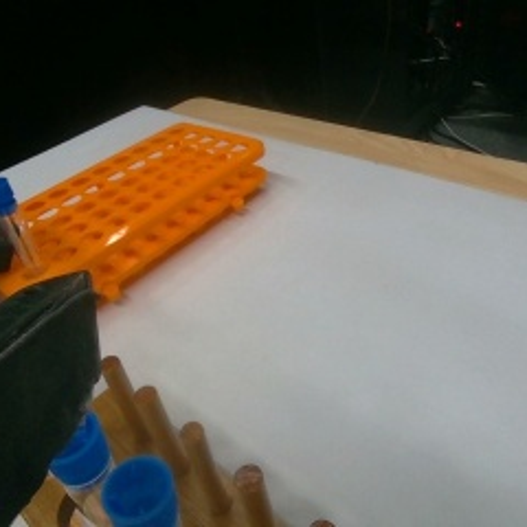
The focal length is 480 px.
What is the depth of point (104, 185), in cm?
41.0
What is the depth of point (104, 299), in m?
0.363
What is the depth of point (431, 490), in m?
0.221
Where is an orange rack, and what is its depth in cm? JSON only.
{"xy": [110, 220], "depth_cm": 36.3}
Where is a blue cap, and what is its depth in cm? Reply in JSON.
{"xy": [139, 495], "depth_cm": 11.1}
